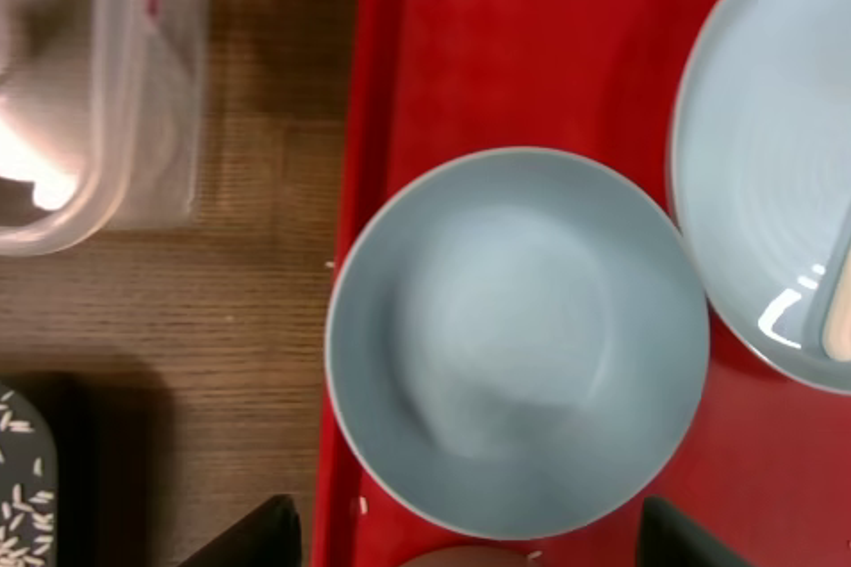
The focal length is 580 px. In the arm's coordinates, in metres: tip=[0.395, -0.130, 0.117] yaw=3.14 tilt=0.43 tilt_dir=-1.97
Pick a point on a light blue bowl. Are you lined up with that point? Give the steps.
Light blue bowl: at (518, 346)
Going straight down, the gripper lands at: (412, 393)
Offset right in the image ≈ 0.040 m
Offset up in the image ≈ 0.017 m
Image right, in the arm's axes = (cos(yaw), sin(yaw)) = (cos(3.14), sin(3.14)) = (-1.000, 0.002)
Image up, in the arm's axes = (-sin(yaw), cos(yaw)) = (-0.002, -1.000)
Move = offset right × image right + offset up × image up = 0.040 × (-1.000, 0.002) + 0.017 × (-0.002, -1.000) = (-0.040, -0.017) m
Target = tip + move = (0.395, -0.130) + (-0.040, -0.017) = (0.355, -0.147) m
Length of the move = √((-0.040)² + (-0.017)²) = 0.043 m
Lined up (within 0.02 m)? 0.043 ≥ 0.02, so no
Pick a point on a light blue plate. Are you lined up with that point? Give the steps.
Light blue plate: at (784, 111)
Going straight down, the gripper lands at: (412, 393)
Offset right in the image ≈ 0.148 m
Offset up in the image ≈ 0.111 m
Image right, in the arm's axes = (cos(yaw), sin(yaw)) = (cos(3.14), sin(3.14)) = (-1.000, 0.002)
Image up, in the arm's axes = (-sin(yaw), cos(yaw)) = (-0.002, -1.000)
Move = offset right × image right + offset up × image up = 0.148 × (-1.000, 0.002) + 0.111 × (-0.002, -1.000) = (-0.148, -0.111) m
Target = tip + move = (0.395, -0.130) + (-0.148, -0.111) = (0.247, -0.241) m
Length of the move = √((-0.148)² + (-0.111)²) = 0.185 m
Lined up (within 0.02 m)? 0.185 ≥ 0.02, so no
